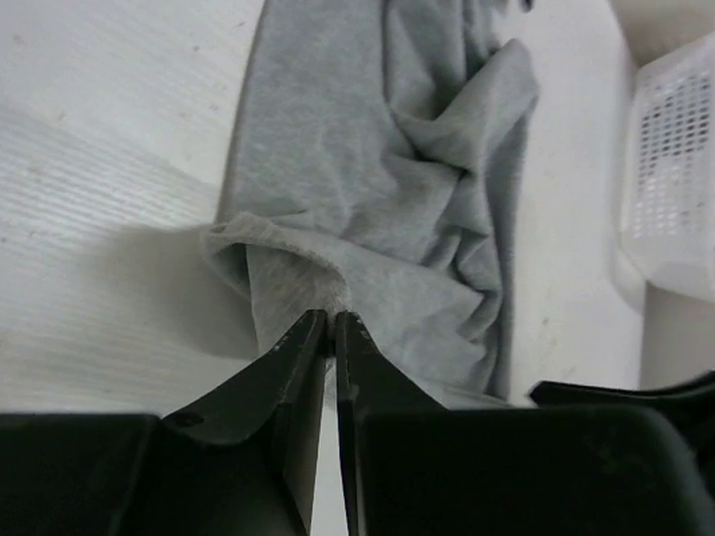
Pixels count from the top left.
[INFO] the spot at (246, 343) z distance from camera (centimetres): 23.3
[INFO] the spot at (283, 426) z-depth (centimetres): 8.0
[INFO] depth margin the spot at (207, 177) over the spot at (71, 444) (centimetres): 18.4
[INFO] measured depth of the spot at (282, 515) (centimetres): 8.1
